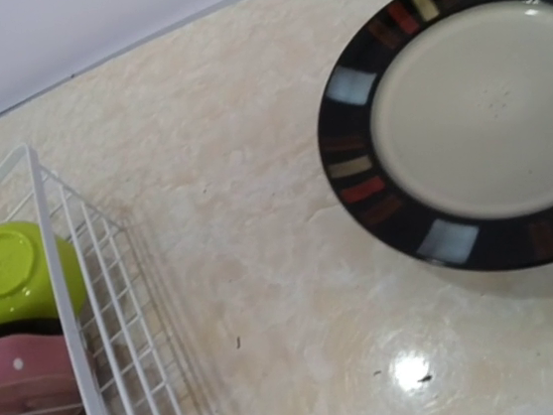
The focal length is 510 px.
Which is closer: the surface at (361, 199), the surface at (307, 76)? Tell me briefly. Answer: The surface at (361, 199), by the look of it.
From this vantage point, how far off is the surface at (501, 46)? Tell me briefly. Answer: Maybe 30.0 centimetres.
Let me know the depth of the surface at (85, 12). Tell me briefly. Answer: About 58.7 centimetres.
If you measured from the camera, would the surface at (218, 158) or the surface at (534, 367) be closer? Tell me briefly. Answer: The surface at (534, 367) is nearer.
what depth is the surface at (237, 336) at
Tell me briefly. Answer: Close to 34.4 centimetres.
